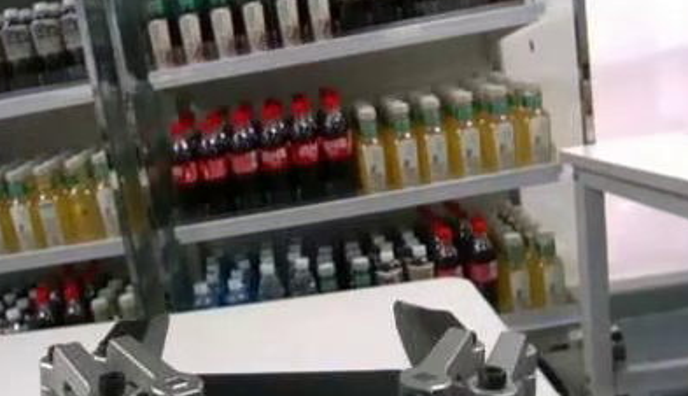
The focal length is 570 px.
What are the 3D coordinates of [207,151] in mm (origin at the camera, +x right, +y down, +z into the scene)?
(-319, -108, 1301)

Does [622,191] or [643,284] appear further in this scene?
[643,284]

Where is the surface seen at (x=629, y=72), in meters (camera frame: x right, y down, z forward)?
(0.893, -0.397, 1.933)

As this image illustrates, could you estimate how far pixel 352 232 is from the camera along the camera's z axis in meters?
1.58

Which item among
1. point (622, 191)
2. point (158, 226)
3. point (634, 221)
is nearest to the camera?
point (622, 191)

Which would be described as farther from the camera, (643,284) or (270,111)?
(643,284)

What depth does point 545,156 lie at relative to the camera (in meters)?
1.35

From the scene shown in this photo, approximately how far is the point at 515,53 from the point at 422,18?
351mm

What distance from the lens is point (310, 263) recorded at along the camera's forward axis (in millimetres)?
1455

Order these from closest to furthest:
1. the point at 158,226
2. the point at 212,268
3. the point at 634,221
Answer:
the point at 158,226
the point at 212,268
the point at 634,221

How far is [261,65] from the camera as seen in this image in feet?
4.24

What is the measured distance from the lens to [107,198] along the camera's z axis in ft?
4.22

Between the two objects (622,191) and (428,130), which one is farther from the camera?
(428,130)

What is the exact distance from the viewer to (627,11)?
190.1 centimetres

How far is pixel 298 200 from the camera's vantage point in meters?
1.35

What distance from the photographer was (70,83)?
1265 mm

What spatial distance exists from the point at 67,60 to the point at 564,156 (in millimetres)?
1102

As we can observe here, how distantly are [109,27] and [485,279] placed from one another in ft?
3.27

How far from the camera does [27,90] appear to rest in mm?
1253

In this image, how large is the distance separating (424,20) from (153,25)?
613 millimetres

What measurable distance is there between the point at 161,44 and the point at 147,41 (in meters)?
0.03

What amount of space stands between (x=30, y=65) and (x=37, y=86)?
5.1 centimetres

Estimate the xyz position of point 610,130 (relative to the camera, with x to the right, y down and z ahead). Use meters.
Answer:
(0.839, -0.216, 1.947)
